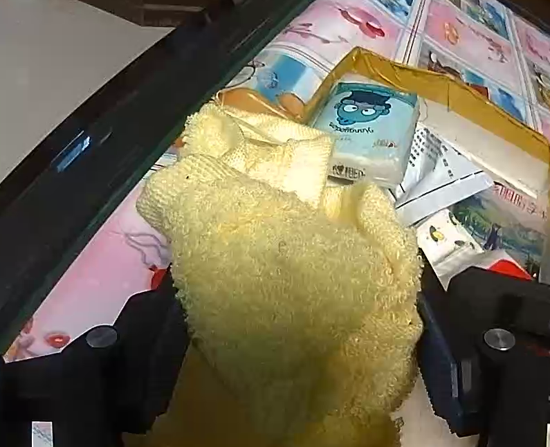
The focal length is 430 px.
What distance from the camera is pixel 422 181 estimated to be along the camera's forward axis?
8.62 inches

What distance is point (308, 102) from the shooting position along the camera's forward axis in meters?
0.258

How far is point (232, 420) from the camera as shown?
10.2cm

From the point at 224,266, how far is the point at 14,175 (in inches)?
6.21

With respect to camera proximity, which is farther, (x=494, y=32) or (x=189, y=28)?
(x=494, y=32)

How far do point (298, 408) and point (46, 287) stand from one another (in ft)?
0.384

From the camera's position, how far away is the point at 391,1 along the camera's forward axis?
0.395 meters

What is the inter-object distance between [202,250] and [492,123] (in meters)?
0.250

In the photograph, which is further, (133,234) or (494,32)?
(494,32)

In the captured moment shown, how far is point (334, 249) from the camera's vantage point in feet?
0.323

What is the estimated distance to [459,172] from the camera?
0.213m

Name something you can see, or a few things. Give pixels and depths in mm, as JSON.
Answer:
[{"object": "yellow towel", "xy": [291, 257], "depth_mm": 95}]

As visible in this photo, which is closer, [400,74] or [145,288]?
[145,288]

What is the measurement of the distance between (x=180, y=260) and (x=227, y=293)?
0.052ft

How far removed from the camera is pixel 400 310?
0.313ft

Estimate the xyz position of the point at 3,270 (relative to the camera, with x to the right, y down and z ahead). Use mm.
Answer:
(-114, 24, 154)

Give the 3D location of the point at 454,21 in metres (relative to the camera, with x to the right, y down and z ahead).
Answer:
(0.216, -0.237, 0.437)

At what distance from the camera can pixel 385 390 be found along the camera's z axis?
0.315 feet
